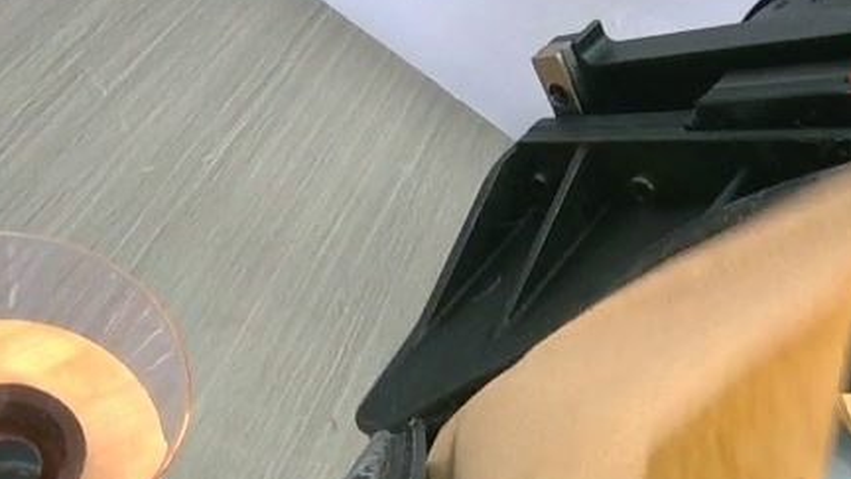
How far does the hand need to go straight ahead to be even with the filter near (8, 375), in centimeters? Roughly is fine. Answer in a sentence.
Along where the gripper points, the separation between its tips and the filter near (8, 375) is 12cm.
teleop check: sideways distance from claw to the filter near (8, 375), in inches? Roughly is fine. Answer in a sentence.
The side-to-side move that centers the gripper on the filter near (8, 375) is 7in left.
